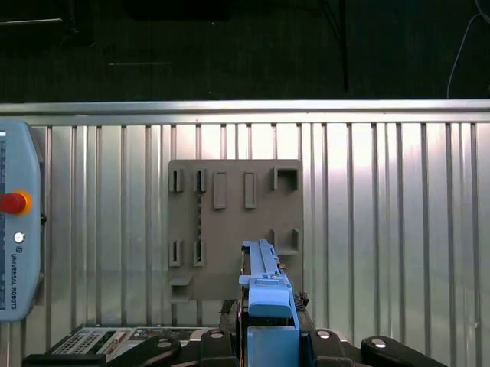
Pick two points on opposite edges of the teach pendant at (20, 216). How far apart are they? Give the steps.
Real size ≈ 28.7 cm
Edges: (20, 121), (20, 319)
Size in pixels = 319 − 121 = 198 px
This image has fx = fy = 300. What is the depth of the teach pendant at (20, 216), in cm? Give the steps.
Distance from the camera = focal length × real size ÷ size in pixels = 300 × 28.7 ÷ 198 = 43.5 cm
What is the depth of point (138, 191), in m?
0.47
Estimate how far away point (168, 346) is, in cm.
10.2
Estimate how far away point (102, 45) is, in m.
1.30
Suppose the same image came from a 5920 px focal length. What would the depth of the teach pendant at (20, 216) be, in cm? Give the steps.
Distance from the camera = focal length × real size ÷ size in pixels = 5920 × 28.7 ÷ 198 = 858.1 cm
